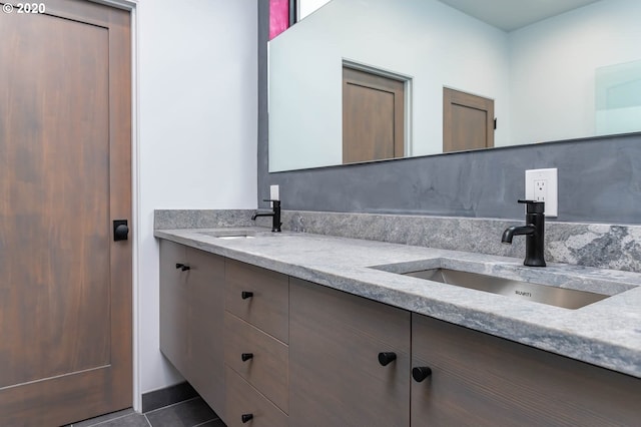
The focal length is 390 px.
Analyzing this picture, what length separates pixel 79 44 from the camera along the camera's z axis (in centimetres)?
183

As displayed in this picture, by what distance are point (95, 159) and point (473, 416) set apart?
1917 mm

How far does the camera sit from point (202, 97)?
2133mm

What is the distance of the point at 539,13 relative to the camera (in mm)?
1110

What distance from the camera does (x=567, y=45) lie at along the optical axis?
3.43ft

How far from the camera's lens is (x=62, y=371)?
1.79 metres

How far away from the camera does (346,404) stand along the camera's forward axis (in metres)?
0.82

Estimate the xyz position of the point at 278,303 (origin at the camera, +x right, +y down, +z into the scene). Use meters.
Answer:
(-0.11, 0.24, 1.06)

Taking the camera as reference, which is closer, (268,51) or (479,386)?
(479,386)

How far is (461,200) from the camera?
130cm

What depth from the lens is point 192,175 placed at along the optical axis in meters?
2.10

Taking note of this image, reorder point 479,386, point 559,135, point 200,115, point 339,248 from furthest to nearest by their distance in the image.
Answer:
point 200,115
point 339,248
point 559,135
point 479,386

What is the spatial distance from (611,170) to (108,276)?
6.67 ft

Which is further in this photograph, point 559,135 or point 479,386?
point 559,135

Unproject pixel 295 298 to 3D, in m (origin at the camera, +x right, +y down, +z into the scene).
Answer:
(-0.06, 0.21, 0.99)

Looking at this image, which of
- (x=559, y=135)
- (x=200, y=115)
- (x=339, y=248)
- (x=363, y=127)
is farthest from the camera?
(x=200, y=115)

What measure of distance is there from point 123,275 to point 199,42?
128 centimetres

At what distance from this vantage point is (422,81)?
1.45 metres

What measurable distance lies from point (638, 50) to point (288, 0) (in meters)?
1.78

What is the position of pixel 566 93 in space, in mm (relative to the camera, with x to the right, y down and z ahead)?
(657, -320, 1044)

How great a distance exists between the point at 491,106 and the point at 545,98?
0.51 ft

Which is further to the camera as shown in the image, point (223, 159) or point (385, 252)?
point (223, 159)

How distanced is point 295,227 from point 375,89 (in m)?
0.78
